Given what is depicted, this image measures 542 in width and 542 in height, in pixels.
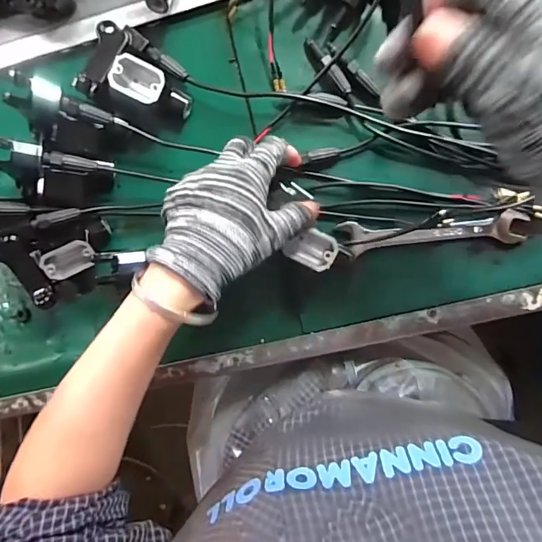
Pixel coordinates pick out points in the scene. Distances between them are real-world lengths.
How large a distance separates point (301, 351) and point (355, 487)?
123 millimetres

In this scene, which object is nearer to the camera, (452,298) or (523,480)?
(523,480)

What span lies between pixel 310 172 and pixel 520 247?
173 mm

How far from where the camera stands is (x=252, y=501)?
0.829 feet

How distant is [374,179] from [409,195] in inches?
1.16

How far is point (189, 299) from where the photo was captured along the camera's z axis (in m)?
0.25

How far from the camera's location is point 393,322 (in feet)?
1.14

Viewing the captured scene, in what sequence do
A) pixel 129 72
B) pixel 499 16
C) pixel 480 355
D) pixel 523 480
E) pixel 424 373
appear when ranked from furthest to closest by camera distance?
pixel 480 355
pixel 424 373
pixel 129 72
pixel 523 480
pixel 499 16

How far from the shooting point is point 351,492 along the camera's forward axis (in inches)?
9.80

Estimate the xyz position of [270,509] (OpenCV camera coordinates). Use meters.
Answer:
(0.000, 0.137, 0.245)

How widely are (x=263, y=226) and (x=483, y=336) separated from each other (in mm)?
409

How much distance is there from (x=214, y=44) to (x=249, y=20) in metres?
0.03

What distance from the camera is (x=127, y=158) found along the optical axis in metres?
0.35

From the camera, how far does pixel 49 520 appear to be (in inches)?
9.87

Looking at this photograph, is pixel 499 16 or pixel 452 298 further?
pixel 452 298

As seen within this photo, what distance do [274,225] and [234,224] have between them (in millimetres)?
28

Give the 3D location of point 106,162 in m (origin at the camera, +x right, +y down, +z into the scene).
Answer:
(-0.132, -0.087, 0.343)

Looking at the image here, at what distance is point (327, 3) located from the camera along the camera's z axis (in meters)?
0.32

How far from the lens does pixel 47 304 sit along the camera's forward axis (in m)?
0.34

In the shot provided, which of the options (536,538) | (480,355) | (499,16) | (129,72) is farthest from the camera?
(480,355)

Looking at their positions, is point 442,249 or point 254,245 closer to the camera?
point 254,245

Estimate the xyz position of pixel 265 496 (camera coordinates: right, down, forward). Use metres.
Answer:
(-0.003, 0.134, 0.253)

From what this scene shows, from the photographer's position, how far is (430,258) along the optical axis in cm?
33.8
